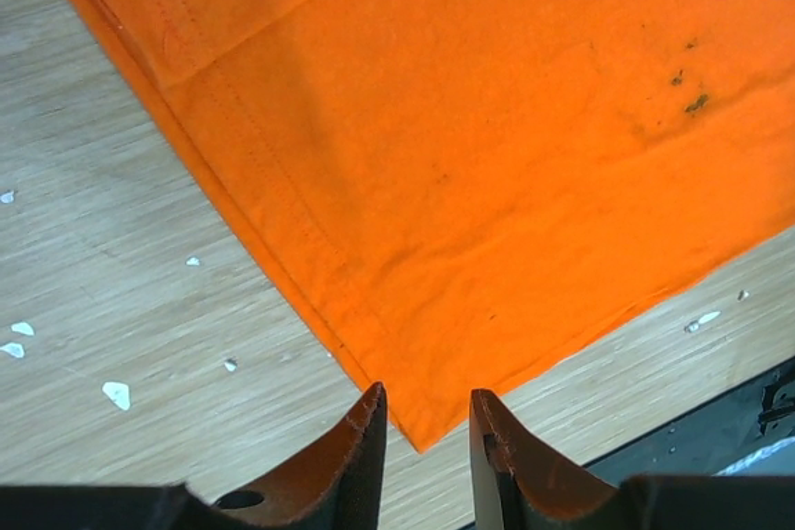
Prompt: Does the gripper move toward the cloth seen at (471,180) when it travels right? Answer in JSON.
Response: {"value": true}

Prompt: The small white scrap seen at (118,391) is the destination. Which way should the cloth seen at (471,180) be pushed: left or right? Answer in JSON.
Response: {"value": "left"}

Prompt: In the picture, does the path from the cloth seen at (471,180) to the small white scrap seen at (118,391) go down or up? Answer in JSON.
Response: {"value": "down"}

